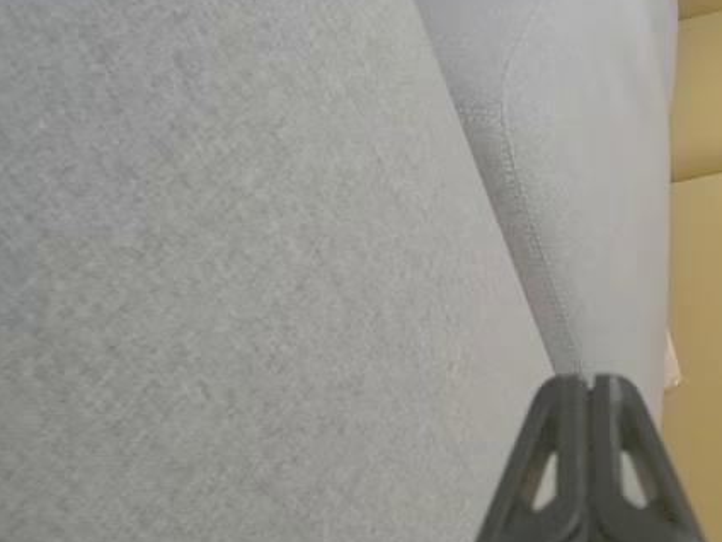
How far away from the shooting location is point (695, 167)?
173.2 cm

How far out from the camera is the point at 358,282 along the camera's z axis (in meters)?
0.275

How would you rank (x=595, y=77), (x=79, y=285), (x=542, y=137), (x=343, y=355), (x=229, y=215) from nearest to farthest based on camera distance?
(x=79, y=285), (x=229, y=215), (x=343, y=355), (x=542, y=137), (x=595, y=77)

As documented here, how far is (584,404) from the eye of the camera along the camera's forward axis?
9.4 cm

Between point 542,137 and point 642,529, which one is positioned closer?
point 642,529

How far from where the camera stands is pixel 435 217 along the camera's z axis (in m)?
0.344

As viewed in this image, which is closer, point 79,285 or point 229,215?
point 79,285

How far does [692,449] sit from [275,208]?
2.955 ft

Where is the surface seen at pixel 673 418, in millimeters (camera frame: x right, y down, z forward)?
(414, 198, 1058)

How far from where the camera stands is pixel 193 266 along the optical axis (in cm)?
21.2

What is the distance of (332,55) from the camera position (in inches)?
11.58

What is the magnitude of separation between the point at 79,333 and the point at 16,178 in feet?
0.102

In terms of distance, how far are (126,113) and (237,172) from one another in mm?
36

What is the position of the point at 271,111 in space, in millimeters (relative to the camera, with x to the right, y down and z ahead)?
(-24, -45, 253)

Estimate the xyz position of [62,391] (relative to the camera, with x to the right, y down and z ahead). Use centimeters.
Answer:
(-5.5, 2.3, 17.4)

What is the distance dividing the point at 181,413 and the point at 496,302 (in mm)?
229

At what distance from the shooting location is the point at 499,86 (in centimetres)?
65.8

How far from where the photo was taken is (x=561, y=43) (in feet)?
2.588

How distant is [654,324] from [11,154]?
0.880 metres

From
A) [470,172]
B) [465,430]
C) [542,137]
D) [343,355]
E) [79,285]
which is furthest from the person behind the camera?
[542,137]

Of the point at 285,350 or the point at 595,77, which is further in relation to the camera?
the point at 595,77

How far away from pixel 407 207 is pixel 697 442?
2.723 feet

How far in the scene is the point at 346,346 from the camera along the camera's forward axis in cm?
26.0
